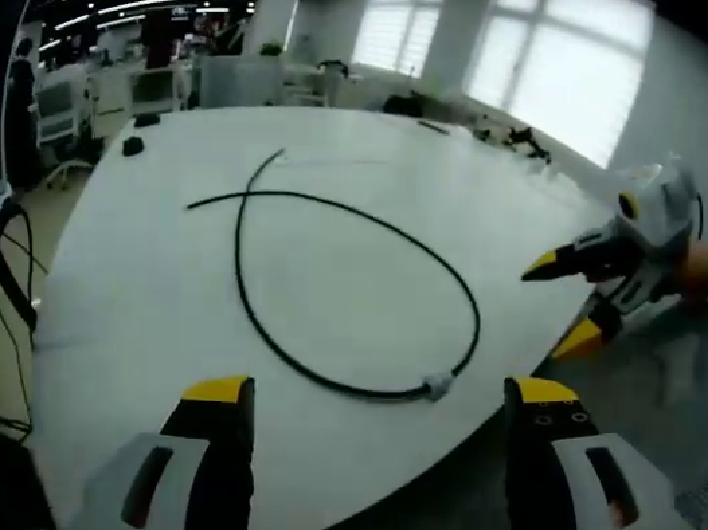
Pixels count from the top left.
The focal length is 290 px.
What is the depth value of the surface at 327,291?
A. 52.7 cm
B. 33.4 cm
B

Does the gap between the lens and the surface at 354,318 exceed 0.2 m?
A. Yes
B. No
A

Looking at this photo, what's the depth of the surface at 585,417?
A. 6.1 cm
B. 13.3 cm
A

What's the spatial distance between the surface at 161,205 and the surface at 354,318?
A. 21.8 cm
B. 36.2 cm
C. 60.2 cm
B

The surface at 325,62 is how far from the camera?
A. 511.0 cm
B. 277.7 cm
B

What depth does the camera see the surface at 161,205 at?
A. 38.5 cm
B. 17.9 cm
A

